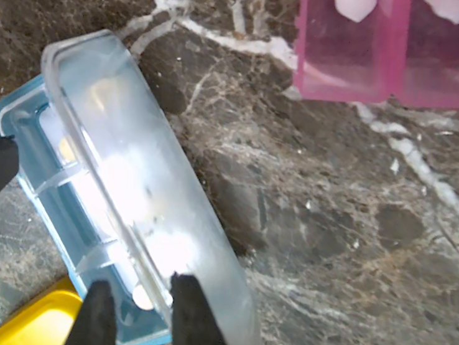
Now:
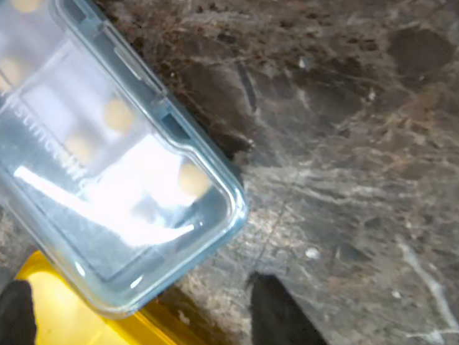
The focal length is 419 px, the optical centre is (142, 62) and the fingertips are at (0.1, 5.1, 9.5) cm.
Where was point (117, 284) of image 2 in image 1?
[120, 335]
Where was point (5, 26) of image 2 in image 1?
[84, 112]
